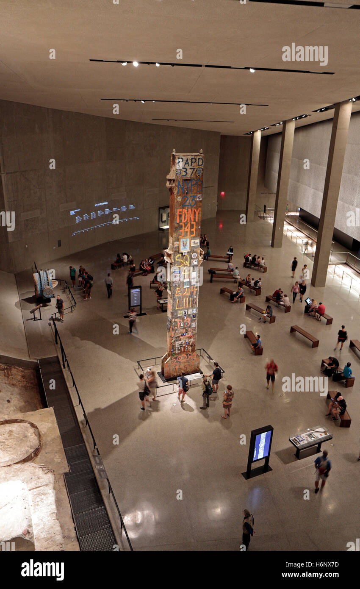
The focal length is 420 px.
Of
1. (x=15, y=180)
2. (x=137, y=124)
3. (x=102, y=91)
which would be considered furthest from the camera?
(x=137, y=124)

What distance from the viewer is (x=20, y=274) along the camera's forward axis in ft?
67.2

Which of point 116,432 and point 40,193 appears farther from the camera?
point 40,193

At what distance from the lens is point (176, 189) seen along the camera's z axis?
11062mm

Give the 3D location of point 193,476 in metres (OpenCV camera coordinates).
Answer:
(0.30, 4.08, 9.33)

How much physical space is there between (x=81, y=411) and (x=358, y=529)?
707 cm

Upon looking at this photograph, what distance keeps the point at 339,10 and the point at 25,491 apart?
10.2m

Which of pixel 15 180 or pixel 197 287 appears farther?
pixel 15 180

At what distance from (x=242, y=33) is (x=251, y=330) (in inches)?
419

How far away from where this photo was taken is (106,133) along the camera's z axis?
84.4ft

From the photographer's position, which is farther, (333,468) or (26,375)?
(26,375)

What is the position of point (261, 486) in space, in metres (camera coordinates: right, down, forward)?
(1.79, 4.24, 9.19)

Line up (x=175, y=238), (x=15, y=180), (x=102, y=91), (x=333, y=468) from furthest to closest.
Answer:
(x=15, y=180) → (x=102, y=91) → (x=175, y=238) → (x=333, y=468)

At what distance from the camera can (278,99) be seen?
54.0 ft

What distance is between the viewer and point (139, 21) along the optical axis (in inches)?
273

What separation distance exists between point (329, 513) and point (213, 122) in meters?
23.7

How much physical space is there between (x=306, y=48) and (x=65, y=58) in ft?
17.5

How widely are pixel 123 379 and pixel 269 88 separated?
10.6 m

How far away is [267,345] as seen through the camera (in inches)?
594

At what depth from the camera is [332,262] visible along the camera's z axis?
23.9m

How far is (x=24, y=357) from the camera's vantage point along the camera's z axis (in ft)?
43.8

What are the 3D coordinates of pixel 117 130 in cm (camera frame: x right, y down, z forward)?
(-398, -1042, 2652)

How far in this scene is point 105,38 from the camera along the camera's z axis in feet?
26.1
